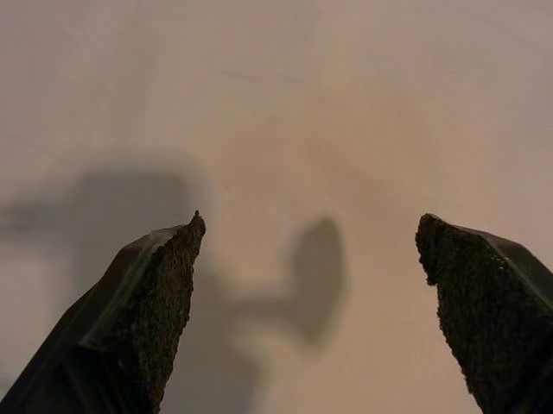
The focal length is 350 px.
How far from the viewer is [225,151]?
5.61 inches

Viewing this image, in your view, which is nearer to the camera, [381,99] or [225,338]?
[225,338]

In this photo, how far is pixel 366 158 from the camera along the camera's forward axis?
15.1 centimetres

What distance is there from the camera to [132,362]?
0.06 m

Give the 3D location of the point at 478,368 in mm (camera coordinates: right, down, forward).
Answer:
(43, 35, 74)

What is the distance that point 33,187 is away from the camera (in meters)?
0.13

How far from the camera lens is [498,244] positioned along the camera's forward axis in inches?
2.95

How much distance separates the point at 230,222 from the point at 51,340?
0.08 m

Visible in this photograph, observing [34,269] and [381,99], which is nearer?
[34,269]

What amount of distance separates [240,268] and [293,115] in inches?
2.67

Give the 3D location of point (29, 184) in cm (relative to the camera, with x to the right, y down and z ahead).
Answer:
(-8.9, -0.7, 12.9)

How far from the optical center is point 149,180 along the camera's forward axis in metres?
0.14

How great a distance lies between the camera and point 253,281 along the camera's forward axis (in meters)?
0.13

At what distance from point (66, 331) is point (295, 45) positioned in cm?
14.4

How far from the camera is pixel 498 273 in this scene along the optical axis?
0.226 feet

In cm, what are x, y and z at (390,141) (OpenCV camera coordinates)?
(5.1, -2.7, 15.4)

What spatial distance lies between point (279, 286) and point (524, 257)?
0.08 metres

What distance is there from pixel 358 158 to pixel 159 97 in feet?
0.28

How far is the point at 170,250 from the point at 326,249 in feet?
0.25

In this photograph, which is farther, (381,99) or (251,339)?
(381,99)

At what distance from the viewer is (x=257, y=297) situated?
133 millimetres
